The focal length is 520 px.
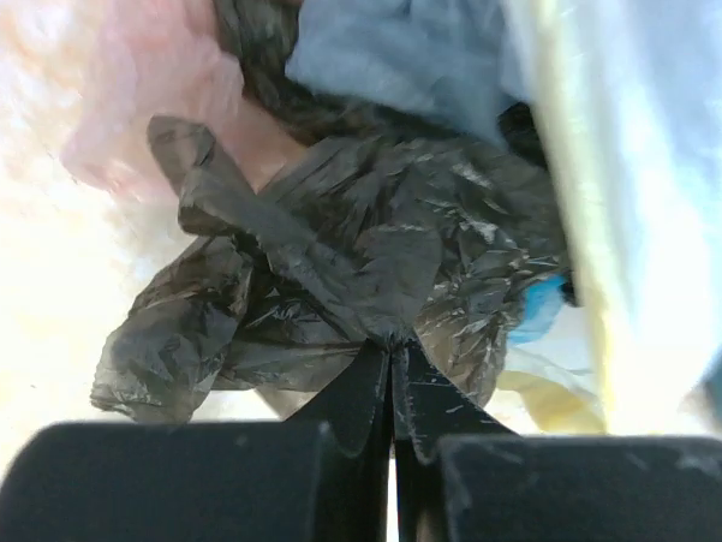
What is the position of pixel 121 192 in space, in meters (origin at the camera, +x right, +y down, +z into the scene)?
(-0.131, -0.043, 0.292)

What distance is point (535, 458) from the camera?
3.2cm

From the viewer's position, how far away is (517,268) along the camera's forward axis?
0.580 ft

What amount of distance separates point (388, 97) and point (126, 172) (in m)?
0.152

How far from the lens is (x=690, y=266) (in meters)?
0.149

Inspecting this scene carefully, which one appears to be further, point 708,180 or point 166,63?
point 166,63

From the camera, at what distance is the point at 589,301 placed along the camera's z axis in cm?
16.3

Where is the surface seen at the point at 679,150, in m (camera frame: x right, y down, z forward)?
(0.091, -0.034, 0.141)

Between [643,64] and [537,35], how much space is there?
3.1cm

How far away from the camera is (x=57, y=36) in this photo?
0.275 m

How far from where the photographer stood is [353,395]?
9.2 cm

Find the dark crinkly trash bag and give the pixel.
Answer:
[357, 255]

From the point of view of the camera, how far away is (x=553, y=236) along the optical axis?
0.591ft

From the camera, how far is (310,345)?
14.8 cm

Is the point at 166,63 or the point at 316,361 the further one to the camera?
the point at 166,63

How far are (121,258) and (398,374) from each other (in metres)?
0.240

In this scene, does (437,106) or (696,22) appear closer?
(696,22)

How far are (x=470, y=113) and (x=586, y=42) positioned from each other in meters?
0.082
